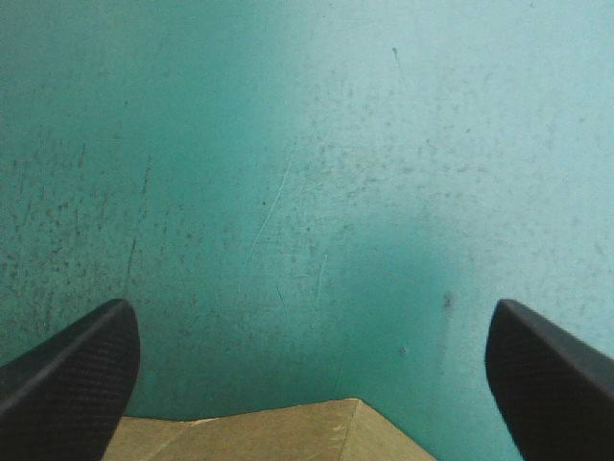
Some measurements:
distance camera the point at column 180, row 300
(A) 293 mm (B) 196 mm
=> A
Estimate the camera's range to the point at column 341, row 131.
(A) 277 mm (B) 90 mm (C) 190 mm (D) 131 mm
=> A
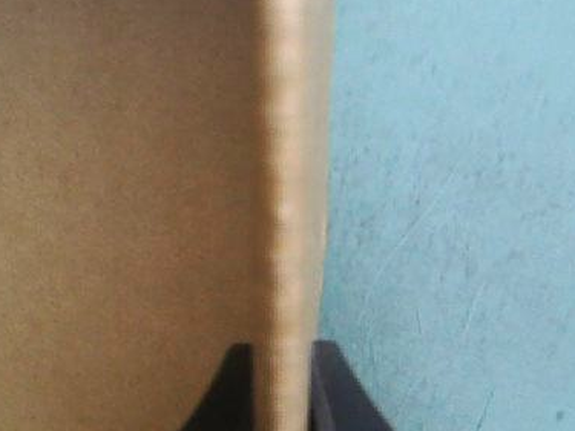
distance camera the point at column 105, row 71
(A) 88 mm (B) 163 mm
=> B
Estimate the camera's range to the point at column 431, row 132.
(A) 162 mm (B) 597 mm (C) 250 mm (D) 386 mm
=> D
